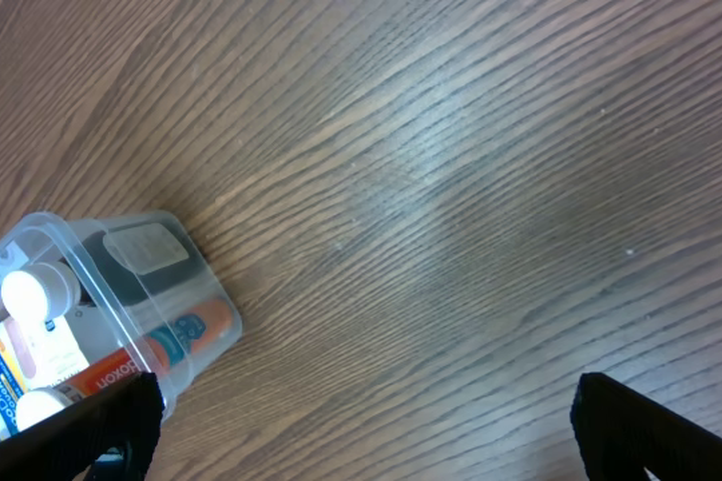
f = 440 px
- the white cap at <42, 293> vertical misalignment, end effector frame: down 4.2 centimetres
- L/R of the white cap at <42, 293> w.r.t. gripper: left
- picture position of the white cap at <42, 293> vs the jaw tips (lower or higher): higher
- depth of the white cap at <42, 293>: 21.3 centimetres
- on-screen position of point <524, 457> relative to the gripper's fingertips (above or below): below
